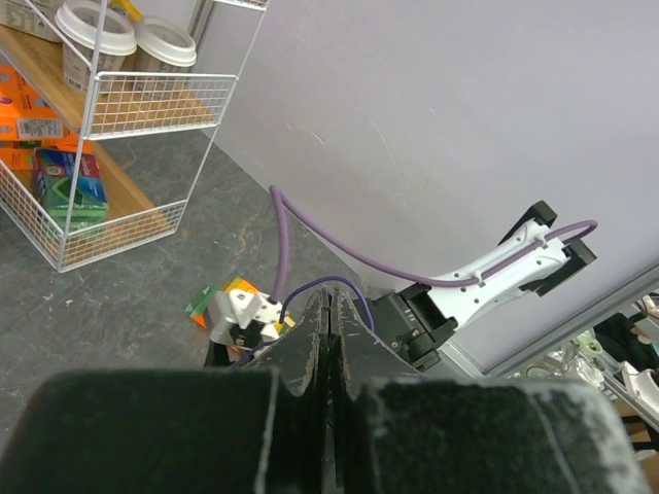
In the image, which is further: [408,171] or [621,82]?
[408,171]

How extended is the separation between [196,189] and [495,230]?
1.976 feet

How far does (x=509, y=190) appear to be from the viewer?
754 millimetres

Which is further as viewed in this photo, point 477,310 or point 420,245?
point 420,245

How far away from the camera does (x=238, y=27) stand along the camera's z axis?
0.86 metres

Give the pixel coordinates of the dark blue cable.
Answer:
(333, 278)

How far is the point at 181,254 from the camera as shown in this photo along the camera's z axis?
68.8cm

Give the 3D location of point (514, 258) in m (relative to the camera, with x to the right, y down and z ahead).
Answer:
(0.196, 0.012, 0.443)

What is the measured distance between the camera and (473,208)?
79.4cm

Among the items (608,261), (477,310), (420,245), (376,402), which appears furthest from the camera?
(420,245)

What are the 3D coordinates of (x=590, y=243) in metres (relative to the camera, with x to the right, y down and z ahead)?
(0.465, -0.008, 0.731)

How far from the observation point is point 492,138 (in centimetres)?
73.2

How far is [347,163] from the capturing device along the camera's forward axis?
0.87 metres

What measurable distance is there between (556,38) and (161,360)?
774 millimetres

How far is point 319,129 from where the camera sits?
2.848 ft

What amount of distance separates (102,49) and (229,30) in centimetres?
54.5

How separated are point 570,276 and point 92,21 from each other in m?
0.59

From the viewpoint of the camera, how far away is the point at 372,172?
2.802ft
